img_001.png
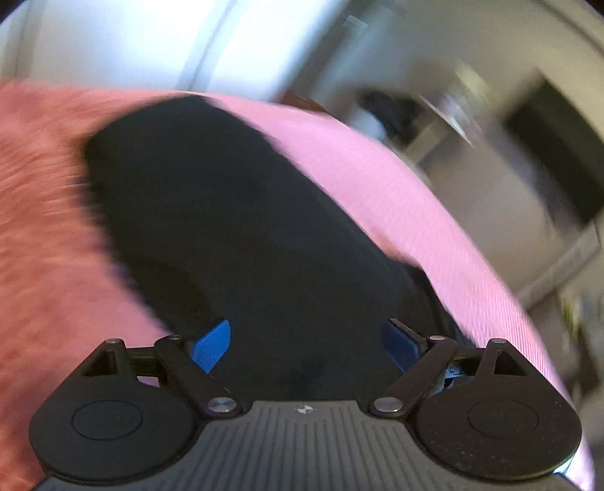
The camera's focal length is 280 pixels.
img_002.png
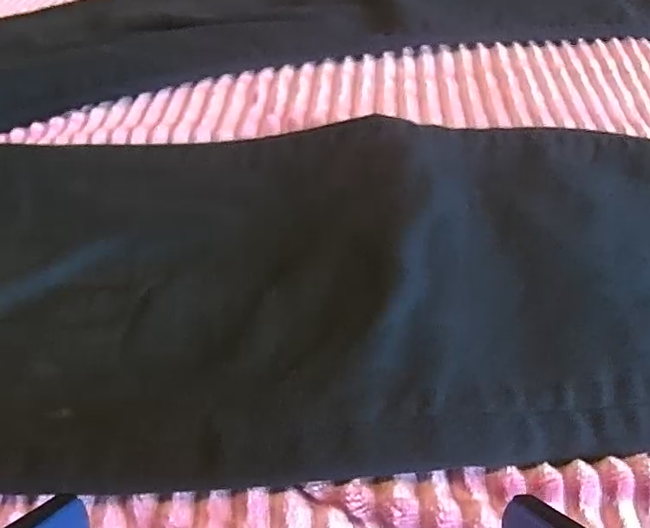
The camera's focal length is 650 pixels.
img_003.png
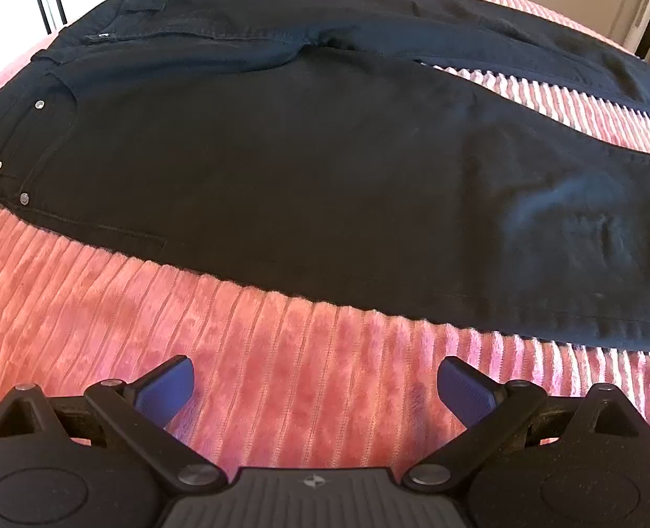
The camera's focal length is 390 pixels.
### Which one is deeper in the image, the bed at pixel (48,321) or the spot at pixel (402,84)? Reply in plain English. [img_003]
My answer is the spot at pixel (402,84).

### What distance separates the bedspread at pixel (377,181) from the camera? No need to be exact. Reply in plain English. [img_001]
About 517mm from the camera.

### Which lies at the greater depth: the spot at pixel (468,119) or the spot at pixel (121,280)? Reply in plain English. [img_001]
The spot at pixel (468,119) is further.

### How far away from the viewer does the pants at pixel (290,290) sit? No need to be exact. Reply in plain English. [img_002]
The pants at pixel (290,290) sits about 291mm away.

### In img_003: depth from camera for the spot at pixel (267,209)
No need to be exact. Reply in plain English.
Maybe 226mm.

